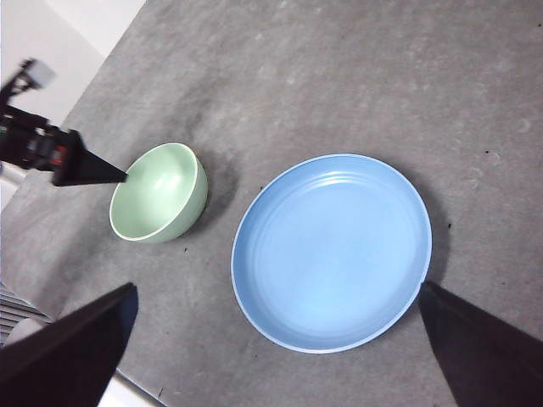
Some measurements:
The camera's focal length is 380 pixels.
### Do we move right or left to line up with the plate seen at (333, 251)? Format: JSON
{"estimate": "right"}

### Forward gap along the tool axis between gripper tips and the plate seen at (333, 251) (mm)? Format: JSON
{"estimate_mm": 229}

